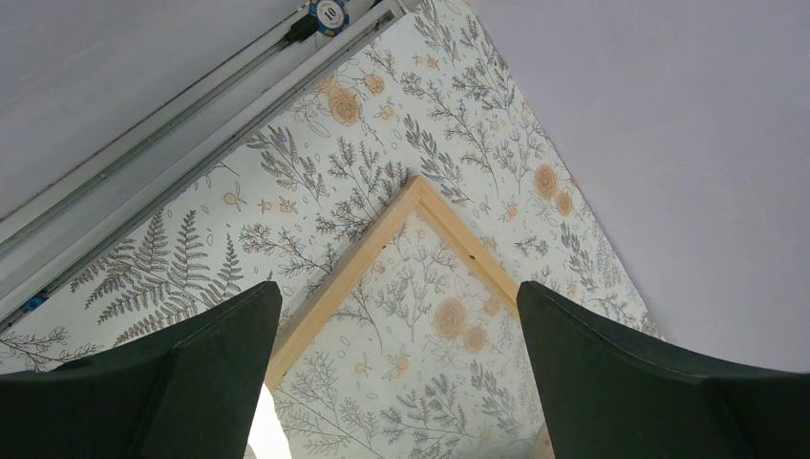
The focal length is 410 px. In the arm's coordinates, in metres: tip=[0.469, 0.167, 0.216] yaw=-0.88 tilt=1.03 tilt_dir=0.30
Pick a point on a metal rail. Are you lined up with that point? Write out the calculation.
Metal rail: pixel (191, 134)
Where the gripper would land if lowered straight down: (267, 268)
Error right in the image ≈ -0.053 m
Error up in the image ≈ 0.105 m
Image right, in the arm's axes = (cos(yaw), sin(yaw)) = (cos(-0.88), sin(-0.88)) = (0.637, -0.771)
Image up, in the arm's axes = (-sin(yaw), cos(yaw)) = (0.771, 0.637)
Move = error right · image right + error up · image up = -0.053 · (0.637, -0.771) + 0.105 · (0.771, 0.637) = (0.047, 0.108) m
Target = tip + move = (0.469, 0.167) + (0.047, 0.108) = (0.516, 0.275) m
Distance to move = √(0.047² + 0.108²) = 0.118 m
Lined up (within 0.02 m)? 0.118 ≥ 0.02, so no
